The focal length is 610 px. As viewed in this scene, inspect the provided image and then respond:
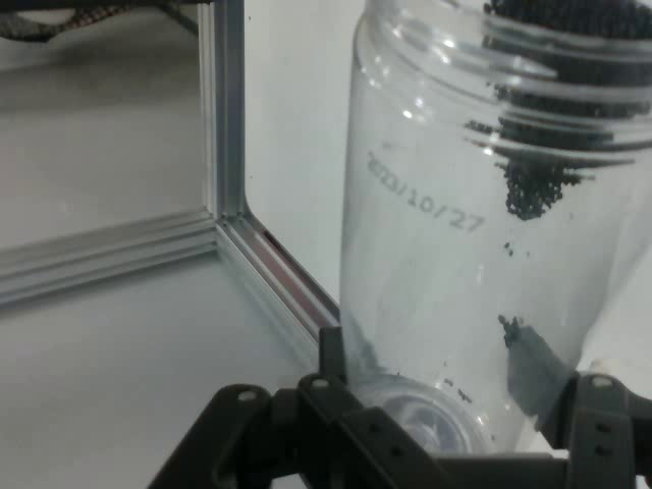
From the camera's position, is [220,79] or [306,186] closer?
[306,186]

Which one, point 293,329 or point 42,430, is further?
point 293,329

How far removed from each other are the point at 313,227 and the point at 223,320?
0.321 m

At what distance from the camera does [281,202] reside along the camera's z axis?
29.00 inches

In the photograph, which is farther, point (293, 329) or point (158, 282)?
point (158, 282)

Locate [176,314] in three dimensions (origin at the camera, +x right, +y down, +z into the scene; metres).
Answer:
(-0.227, 0.107, 0.940)

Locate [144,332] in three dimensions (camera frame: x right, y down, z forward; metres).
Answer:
(-0.264, 0.129, 0.899)

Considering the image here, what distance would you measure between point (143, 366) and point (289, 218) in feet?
1.009

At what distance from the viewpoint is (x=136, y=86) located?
1.752 m

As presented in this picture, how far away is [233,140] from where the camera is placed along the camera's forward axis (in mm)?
1010

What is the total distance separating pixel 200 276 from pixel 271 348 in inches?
8.21

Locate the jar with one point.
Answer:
(448, 254)

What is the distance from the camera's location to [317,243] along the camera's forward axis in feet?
2.237

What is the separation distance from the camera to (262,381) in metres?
0.833

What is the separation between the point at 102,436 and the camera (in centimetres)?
74.4

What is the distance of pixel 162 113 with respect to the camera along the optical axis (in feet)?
5.327

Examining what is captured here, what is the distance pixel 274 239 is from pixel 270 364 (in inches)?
10.21

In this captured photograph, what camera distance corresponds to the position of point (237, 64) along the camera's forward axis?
953mm
